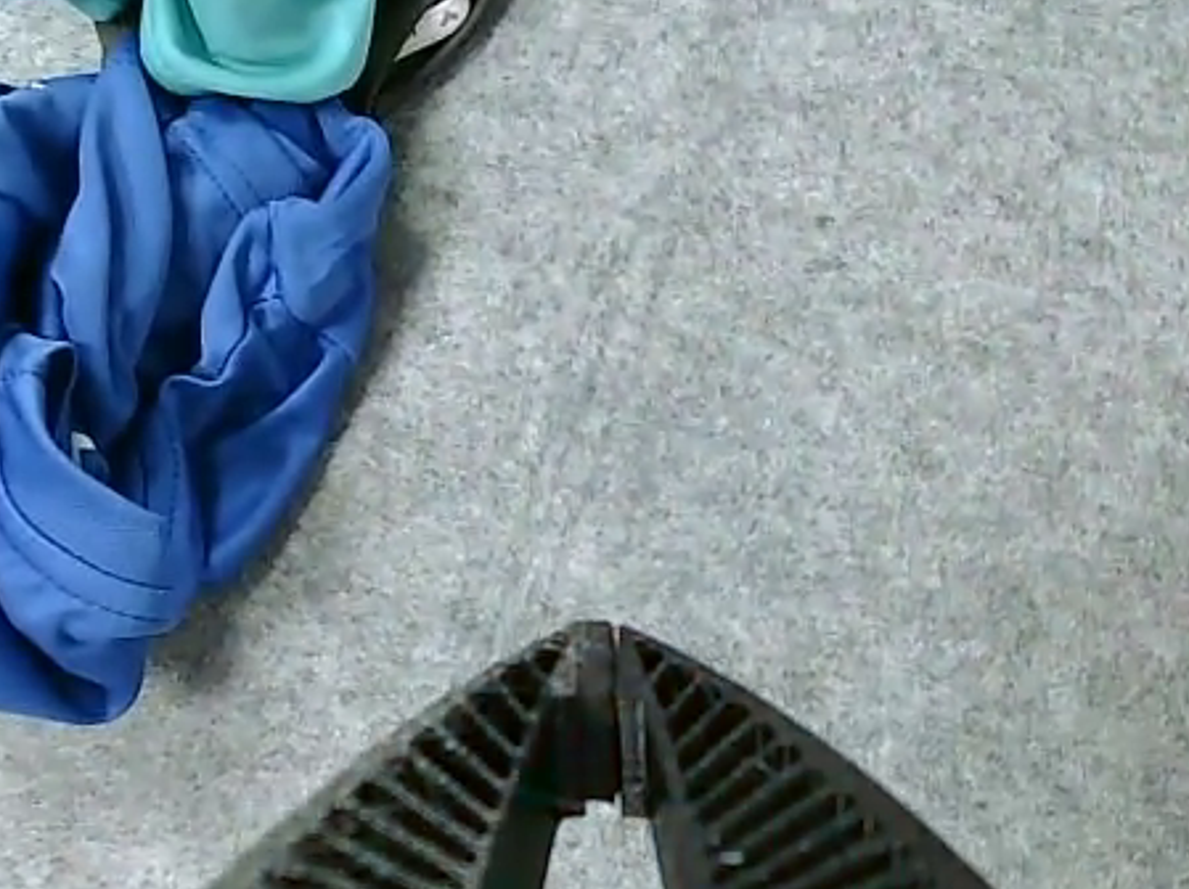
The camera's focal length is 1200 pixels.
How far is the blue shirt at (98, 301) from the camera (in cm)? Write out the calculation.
True size ≈ 15.9 cm
Endpoints: (45, 715), (132, 44)
Size in pixels = √((132 − 45)² + (715 − 44)²) = 677 px
Distance from the camera = focal length × true size ÷ size in pixels = 1200 × 15.9 ÷ 677 = 28.2 cm
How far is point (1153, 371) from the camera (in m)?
0.31
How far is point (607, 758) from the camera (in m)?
0.12
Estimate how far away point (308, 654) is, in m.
0.32
